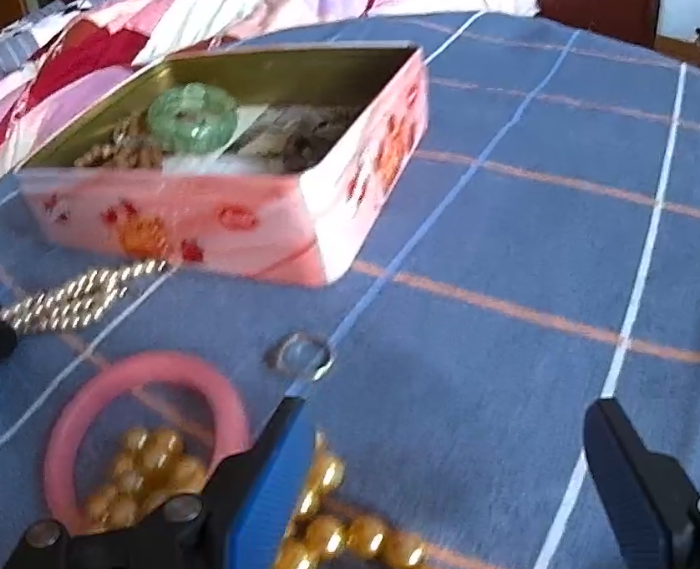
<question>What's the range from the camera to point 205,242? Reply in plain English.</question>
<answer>The camera sees point 205,242 at a depth of 20.3 cm.</answer>
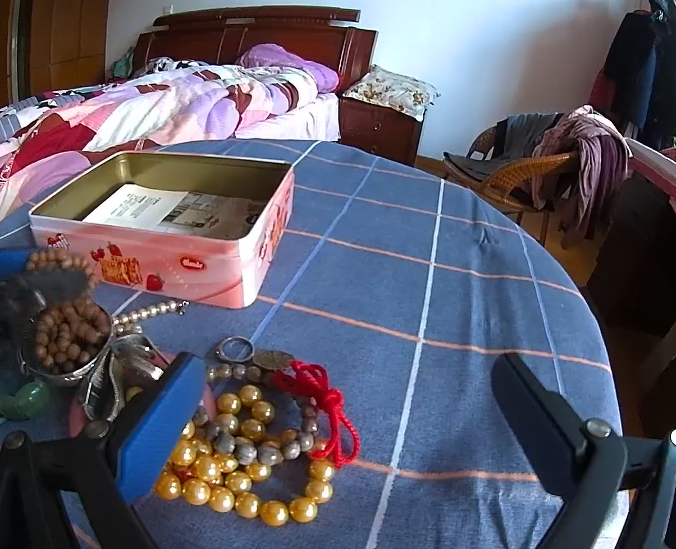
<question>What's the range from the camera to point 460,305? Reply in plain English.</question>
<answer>The camera sees point 460,305 at a depth of 23.1 cm.</answer>
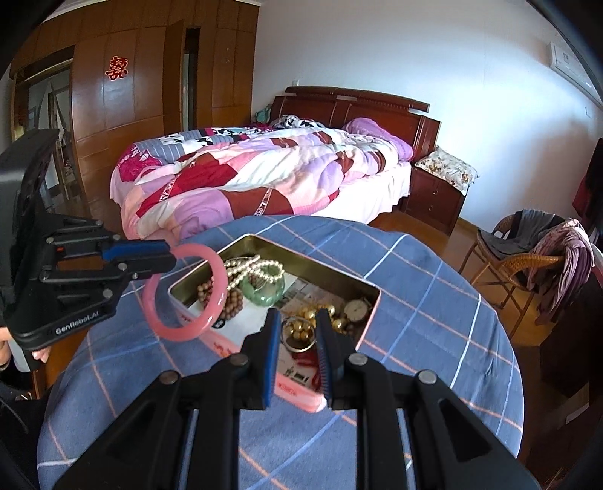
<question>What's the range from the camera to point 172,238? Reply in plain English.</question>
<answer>The camera sees point 172,238 at a depth of 61.5 cm.</answer>
